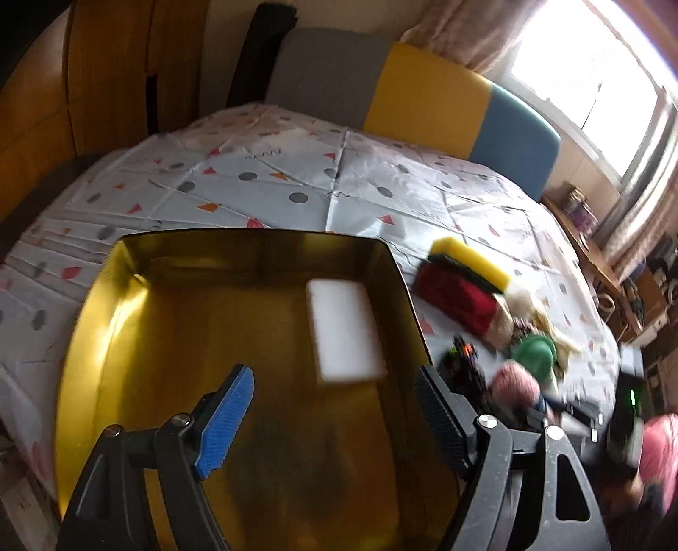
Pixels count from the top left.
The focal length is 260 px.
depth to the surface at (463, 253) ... 10 inches
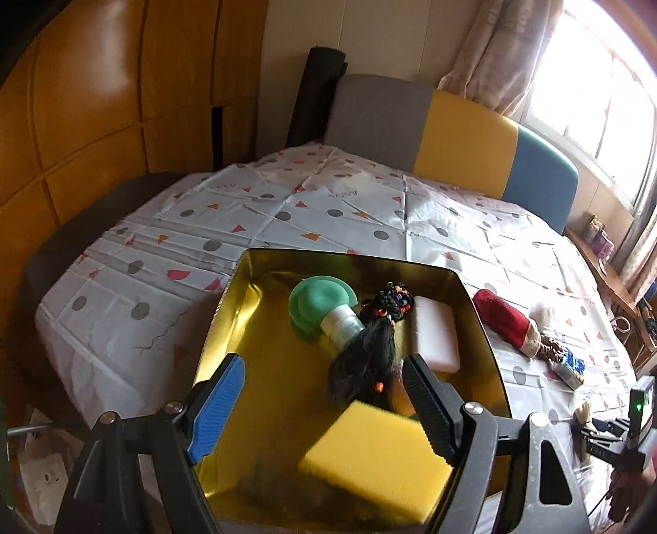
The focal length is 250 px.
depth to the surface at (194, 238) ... 15 inches
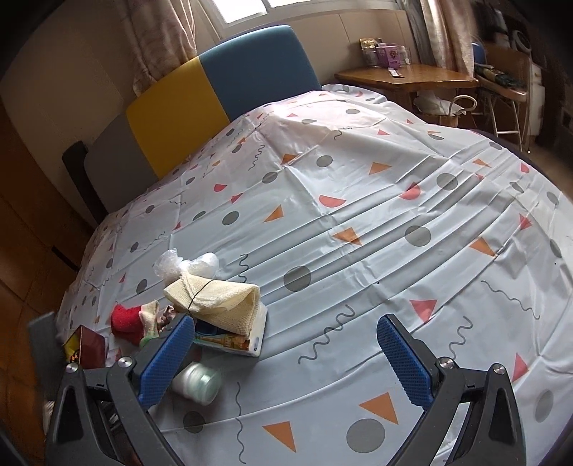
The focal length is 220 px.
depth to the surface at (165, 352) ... 3 inches
